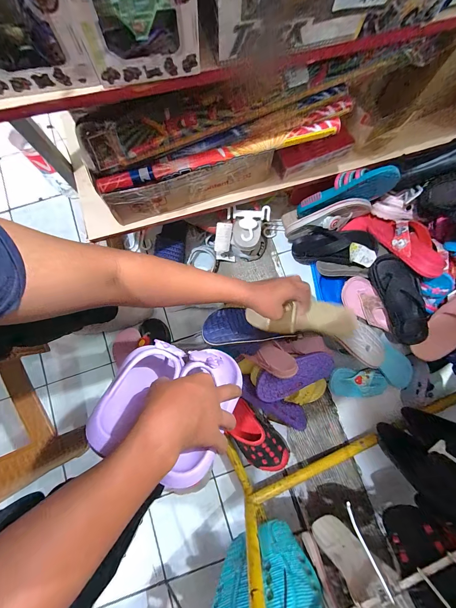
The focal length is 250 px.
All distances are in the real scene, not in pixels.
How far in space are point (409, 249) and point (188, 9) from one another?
22.11 inches

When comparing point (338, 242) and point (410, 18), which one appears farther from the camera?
point (338, 242)

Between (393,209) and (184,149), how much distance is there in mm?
515

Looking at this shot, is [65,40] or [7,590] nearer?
[7,590]

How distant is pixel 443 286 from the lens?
56.4cm

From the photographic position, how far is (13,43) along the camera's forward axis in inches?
9.93

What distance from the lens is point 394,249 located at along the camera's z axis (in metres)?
0.578

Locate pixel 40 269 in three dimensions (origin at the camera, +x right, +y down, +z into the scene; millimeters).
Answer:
(-189, -35, 251)

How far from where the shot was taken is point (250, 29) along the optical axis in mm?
274

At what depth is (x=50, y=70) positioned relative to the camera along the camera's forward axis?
0.266 metres

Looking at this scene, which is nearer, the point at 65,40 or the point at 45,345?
the point at 65,40

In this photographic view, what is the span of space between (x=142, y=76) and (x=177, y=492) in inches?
34.82

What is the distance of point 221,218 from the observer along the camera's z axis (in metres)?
0.693

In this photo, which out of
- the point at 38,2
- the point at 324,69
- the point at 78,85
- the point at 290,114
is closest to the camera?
the point at 38,2

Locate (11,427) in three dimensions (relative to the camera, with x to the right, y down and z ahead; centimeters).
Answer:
(-59.9, 34.3, 69.4)

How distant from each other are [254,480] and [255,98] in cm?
87.6

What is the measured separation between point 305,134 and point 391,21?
165 millimetres

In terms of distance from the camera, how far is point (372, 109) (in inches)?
21.87

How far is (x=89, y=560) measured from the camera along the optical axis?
197mm

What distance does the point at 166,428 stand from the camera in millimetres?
240

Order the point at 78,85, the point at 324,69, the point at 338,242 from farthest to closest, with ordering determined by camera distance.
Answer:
1. the point at 338,242
2. the point at 324,69
3. the point at 78,85

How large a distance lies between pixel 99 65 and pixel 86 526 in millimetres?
435

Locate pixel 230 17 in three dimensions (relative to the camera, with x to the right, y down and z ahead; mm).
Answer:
(2, -294, 257)
